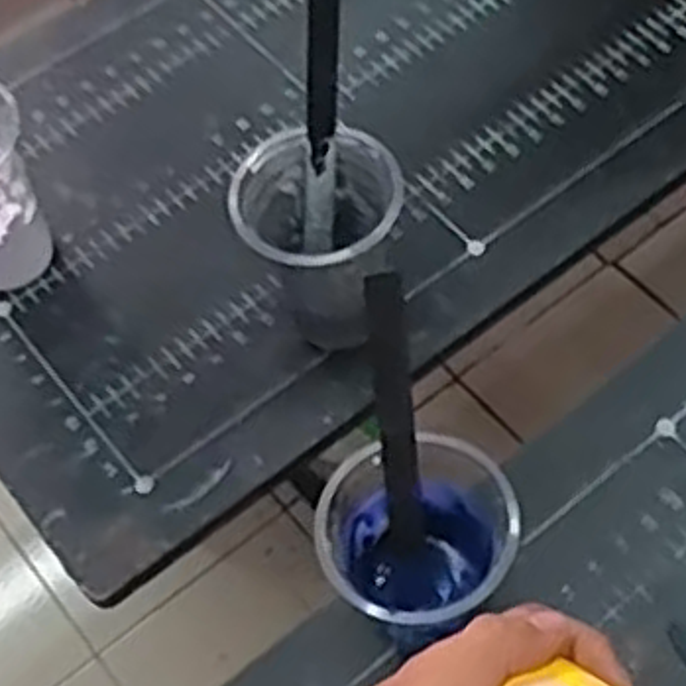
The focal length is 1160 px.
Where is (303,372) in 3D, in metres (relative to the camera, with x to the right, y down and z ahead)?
(-0.023, 0.018, 0.696)

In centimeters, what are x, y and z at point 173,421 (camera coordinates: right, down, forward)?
(-9.7, 4.7, 68.4)

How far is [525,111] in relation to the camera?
0.774 metres

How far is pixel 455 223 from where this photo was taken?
29.16 inches

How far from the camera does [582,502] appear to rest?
626mm

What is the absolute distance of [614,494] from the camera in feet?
2.057

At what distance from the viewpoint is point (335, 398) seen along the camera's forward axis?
684mm

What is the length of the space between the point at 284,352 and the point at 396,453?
7.08 inches

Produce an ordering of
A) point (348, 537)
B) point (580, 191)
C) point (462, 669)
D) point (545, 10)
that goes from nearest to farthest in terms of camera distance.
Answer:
point (462, 669), point (348, 537), point (580, 191), point (545, 10)

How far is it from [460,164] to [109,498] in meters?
0.305

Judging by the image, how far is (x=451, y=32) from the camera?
0.818 m

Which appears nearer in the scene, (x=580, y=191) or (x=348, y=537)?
(x=348, y=537)

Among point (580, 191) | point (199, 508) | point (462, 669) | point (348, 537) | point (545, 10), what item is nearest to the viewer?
point (462, 669)

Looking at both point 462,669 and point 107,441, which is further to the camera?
point 107,441

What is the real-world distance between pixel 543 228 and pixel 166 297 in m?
0.240

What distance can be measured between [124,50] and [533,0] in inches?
11.33

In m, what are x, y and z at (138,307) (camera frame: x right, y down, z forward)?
(-0.125, -0.021, 0.735)

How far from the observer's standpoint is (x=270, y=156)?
2.087 ft

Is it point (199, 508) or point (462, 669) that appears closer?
point (462, 669)

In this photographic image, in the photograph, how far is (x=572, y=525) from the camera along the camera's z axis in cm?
62.0

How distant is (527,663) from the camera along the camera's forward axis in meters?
0.351

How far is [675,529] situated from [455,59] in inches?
14.41

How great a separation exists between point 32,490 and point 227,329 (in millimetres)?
147
